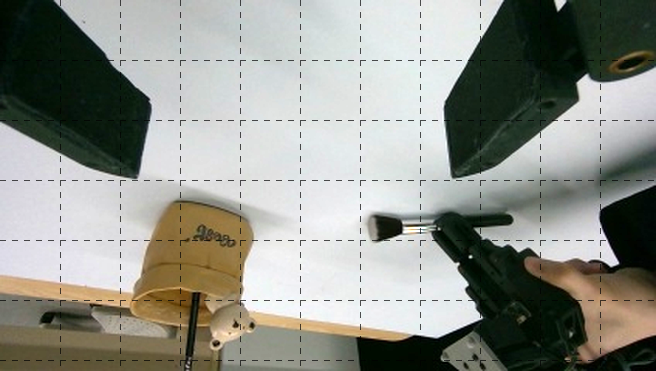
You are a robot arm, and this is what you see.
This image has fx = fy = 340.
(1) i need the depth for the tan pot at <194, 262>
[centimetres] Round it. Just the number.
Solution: 24
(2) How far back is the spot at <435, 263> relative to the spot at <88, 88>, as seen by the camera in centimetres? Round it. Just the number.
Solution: 34
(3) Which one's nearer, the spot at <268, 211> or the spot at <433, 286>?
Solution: spot at <268, 211>
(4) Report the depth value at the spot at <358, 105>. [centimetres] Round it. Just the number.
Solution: 22
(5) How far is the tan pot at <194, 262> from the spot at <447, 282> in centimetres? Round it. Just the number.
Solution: 35
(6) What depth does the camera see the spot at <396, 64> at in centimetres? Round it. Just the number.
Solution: 20
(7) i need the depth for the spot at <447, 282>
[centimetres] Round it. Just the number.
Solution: 47
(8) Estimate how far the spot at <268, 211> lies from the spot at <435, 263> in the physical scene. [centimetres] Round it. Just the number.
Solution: 23
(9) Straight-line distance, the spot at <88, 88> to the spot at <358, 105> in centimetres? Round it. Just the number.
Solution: 17
